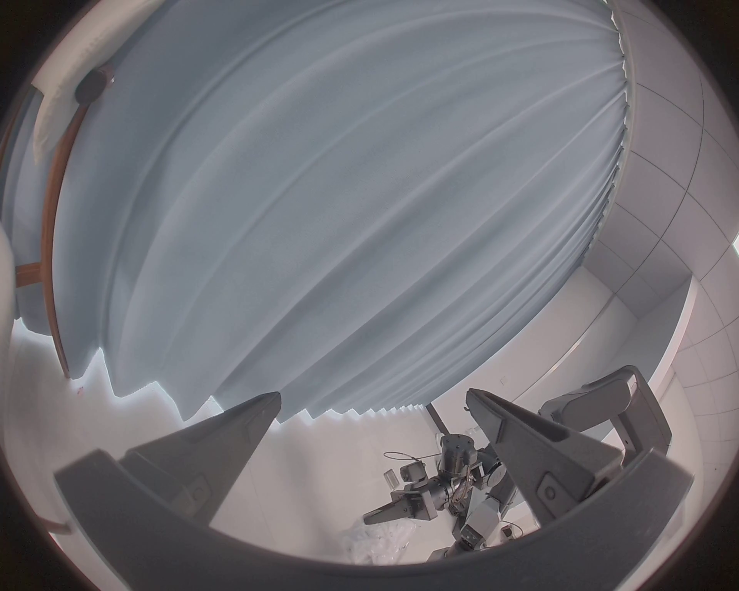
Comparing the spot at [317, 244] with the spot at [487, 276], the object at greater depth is the spot at [487, 276].
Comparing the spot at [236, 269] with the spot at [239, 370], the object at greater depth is the spot at [239, 370].
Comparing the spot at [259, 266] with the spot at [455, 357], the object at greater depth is the spot at [455, 357].
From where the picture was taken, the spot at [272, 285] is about 0.31 metres away.
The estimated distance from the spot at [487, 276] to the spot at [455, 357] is 0.72 metres.
